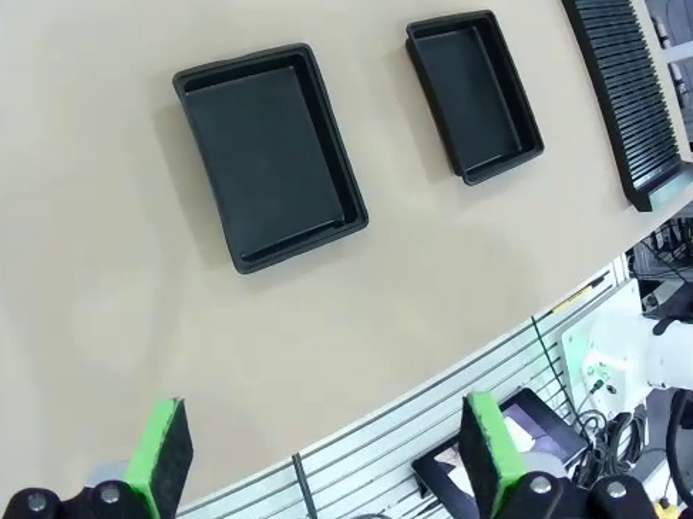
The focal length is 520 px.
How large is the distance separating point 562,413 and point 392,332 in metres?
0.51

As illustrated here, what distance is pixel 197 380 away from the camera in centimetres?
46.1

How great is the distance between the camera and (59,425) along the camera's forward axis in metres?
0.41

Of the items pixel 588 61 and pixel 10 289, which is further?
pixel 588 61

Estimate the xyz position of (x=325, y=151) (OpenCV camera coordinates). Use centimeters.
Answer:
(-2.1, -10.7, 49.8)

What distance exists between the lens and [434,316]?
0.57 meters

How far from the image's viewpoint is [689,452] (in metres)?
2.53

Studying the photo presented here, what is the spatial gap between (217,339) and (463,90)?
39.4cm

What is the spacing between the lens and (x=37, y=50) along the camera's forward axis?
38.5 centimetres

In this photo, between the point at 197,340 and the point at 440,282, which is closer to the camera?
the point at 197,340

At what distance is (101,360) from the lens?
424 millimetres

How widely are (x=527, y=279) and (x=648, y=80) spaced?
16.94 inches

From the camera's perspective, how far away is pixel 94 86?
411 millimetres

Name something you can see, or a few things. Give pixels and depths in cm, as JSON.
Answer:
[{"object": "long black ribbed rack", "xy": [608, 43], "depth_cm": 66.8}]

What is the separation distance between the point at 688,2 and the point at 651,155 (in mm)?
2849

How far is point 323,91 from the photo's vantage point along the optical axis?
476mm

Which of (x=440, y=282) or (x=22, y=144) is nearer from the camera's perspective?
(x=22, y=144)

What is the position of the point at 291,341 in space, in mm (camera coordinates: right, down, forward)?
(-54, 81, 499)
